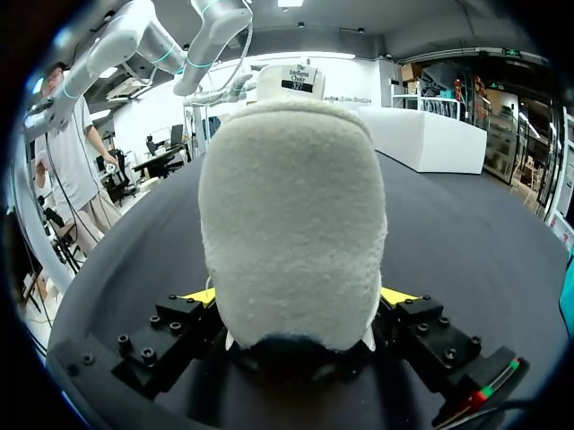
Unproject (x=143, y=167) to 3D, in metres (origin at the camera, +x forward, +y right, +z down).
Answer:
(1.220, -1.436, -0.480)

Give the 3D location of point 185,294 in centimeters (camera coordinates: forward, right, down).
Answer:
(13.2, -10.0, 6.4)

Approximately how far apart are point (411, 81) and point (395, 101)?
0.755 m

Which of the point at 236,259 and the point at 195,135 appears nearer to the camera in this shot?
the point at 236,259

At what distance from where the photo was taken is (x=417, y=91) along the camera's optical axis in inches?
108.04

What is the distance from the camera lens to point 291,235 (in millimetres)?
49

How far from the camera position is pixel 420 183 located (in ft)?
0.999

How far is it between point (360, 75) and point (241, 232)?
5.110 metres

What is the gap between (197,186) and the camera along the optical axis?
0.358m

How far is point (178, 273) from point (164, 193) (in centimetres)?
30.3

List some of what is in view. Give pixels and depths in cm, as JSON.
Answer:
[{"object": "white shoe", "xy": [292, 234], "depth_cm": 4.9}]

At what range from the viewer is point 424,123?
289 millimetres

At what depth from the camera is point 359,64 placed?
3.295m

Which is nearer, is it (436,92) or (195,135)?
(195,135)

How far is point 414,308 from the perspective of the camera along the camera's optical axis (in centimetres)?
6.3

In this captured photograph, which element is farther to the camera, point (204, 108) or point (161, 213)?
point (204, 108)

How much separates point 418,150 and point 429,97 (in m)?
3.693

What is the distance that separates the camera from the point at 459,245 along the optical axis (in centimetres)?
15.5
